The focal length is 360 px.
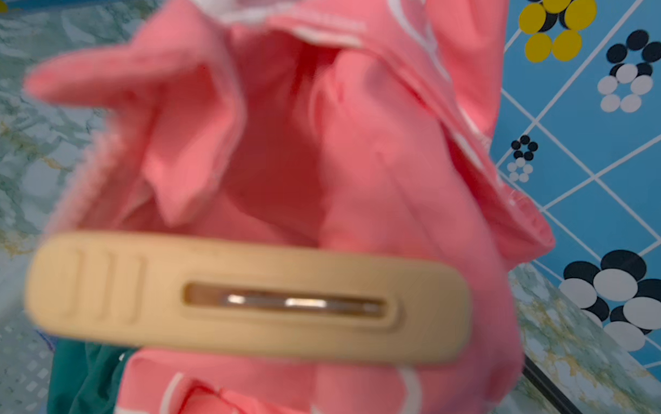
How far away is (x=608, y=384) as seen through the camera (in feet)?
1.68

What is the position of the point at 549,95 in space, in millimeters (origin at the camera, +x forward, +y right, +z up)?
(504, 300, 139)

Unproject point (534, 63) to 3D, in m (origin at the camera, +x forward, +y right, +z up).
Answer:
(0.500, 0.275, 0.177)

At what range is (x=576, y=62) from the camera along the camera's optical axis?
47.1 centimetres

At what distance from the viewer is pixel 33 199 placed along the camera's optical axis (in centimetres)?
40.4

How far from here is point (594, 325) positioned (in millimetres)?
576

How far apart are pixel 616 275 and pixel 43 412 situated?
71.3 cm

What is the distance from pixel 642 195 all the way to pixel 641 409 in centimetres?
30.1

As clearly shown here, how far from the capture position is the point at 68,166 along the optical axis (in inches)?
17.51

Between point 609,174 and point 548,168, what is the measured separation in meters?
0.07

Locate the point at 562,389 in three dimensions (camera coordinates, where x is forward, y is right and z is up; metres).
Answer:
(0.481, 0.326, -0.240)

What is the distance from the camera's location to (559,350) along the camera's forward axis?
520mm

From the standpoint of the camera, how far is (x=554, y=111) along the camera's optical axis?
50.6 cm

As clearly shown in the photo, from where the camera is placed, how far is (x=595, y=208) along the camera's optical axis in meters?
0.52

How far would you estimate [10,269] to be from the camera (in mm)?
350
